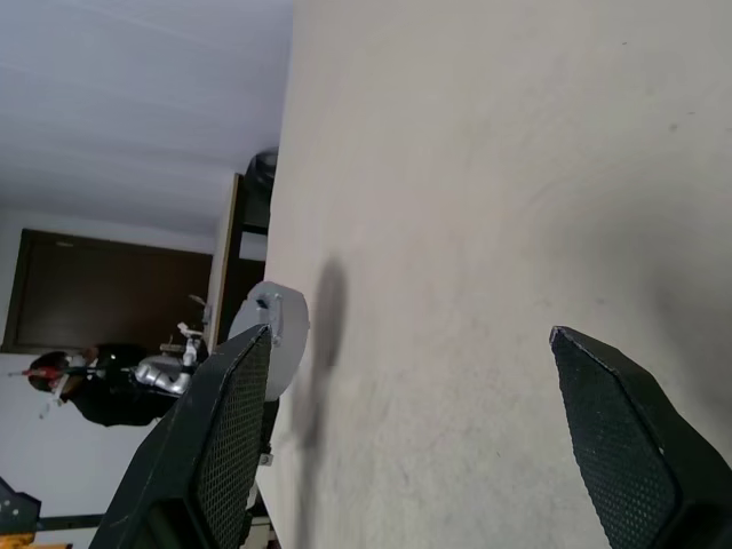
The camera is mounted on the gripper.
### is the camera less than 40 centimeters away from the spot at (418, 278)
yes

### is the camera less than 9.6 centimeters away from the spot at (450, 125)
no

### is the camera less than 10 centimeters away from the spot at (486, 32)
no

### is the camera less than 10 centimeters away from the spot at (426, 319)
no

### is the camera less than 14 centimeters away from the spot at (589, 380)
yes

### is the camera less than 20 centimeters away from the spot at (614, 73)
yes

